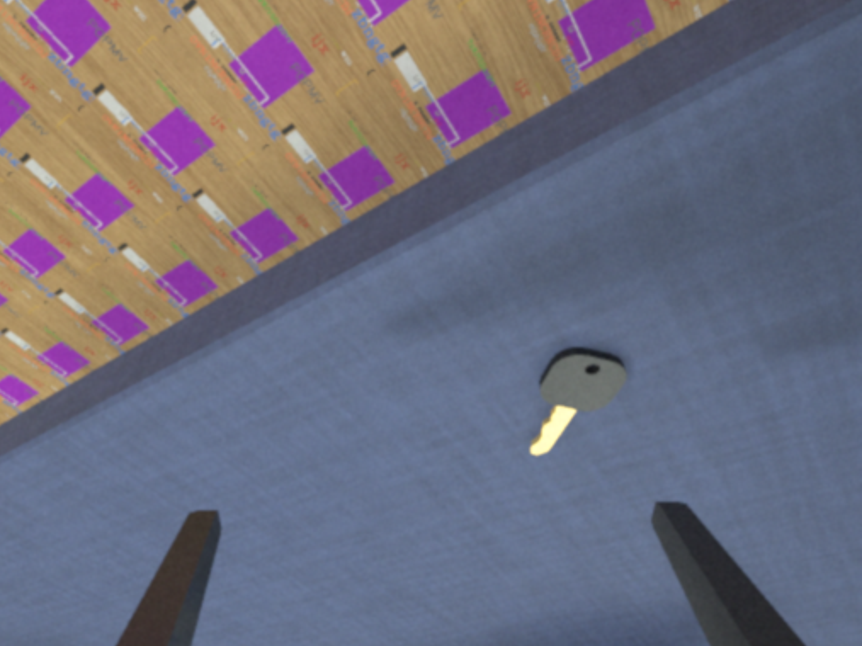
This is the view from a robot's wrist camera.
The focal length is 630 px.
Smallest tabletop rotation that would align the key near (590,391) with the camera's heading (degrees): 13
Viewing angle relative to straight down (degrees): 41
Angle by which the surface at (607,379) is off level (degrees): 1
